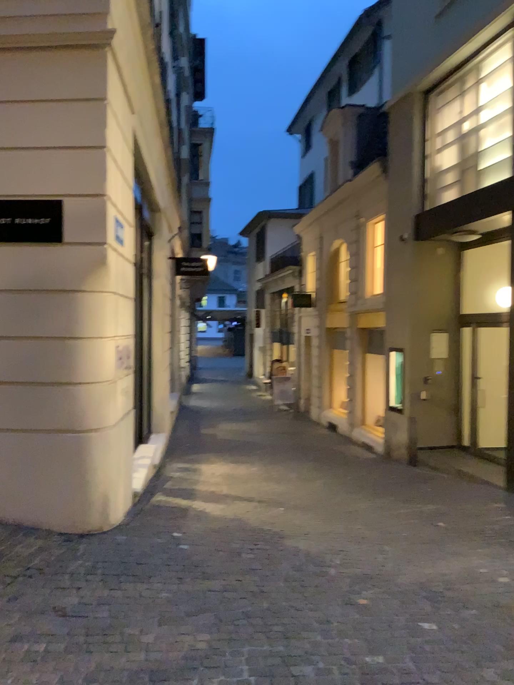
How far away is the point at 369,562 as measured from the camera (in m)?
4.34

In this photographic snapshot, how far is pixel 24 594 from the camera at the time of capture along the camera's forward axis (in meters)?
3.39

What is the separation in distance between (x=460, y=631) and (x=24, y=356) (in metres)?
3.67

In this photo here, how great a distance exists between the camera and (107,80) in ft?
14.9

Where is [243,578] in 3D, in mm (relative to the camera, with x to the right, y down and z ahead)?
(-83, 1643, 3832)

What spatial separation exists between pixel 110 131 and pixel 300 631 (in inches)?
151

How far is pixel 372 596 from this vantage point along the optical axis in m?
3.61

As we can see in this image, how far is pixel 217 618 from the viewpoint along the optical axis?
10.6 ft

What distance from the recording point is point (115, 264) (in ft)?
15.2

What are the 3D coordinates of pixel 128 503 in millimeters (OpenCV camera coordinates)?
(-1120, 1477, 4980)

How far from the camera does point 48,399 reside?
4609 millimetres

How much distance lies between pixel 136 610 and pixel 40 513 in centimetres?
172

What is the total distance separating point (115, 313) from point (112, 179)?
1.08 meters

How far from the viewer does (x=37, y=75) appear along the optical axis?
4.55 meters

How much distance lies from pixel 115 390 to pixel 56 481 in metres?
0.86

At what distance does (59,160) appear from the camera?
15.0ft

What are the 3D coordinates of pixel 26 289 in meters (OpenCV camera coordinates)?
(-1.86, -0.37, 4.61)
